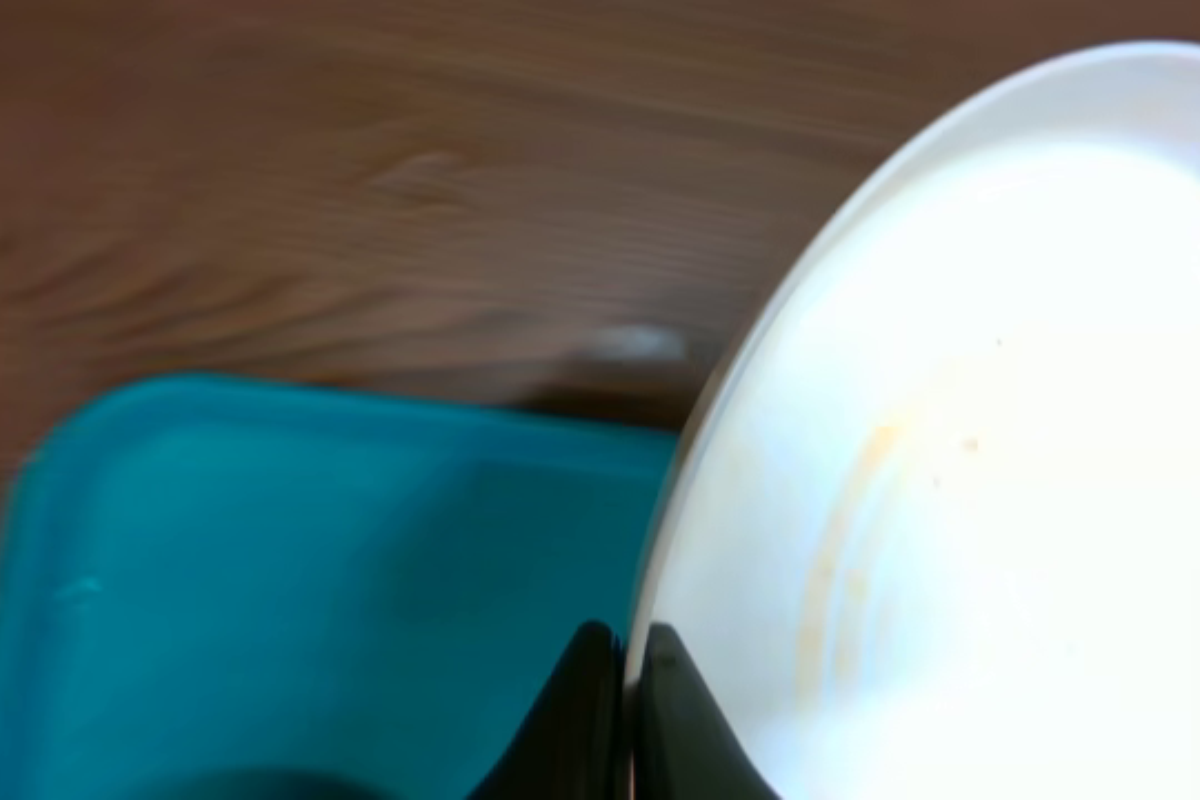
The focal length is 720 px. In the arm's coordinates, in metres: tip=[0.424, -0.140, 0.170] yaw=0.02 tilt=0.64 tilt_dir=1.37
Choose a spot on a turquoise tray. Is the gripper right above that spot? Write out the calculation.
Turquoise tray: pixel (245, 581)
Spot straight below the gripper: (546, 569)
Offset right in the picture ≈ -0.103 m
Offset up in the picture ≈ -0.004 m
Picture right, in the arm's axes = (cos(yaw), sin(yaw)) = (cos(0.02), sin(0.02)) = (1.000, 0.020)
Picture up, in the arm's axes = (-sin(yaw), cos(yaw)) = (-0.020, 1.000)
Move = offset right × picture right + offset up × picture up = -0.103 × (1.000, 0.020) + (-0.004) × (-0.020, 1.000) = (-0.103, -0.006) m
Target = tip + move = (0.424, -0.140) + (-0.103, -0.006) = (0.321, -0.146) m
Distance to move = √((-0.103)² + (-0.006)²) = 0.103 m
Lined up (within 0.02 m)? 0.103 ≥ 0.02, so no
